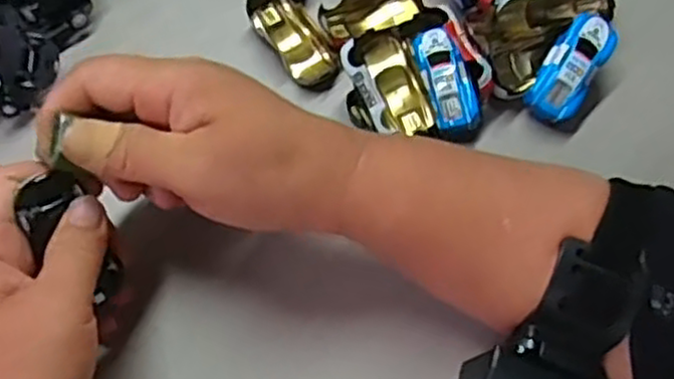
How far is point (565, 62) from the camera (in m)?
0.404
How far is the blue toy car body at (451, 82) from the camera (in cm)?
41.2
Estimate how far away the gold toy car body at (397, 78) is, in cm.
40.4
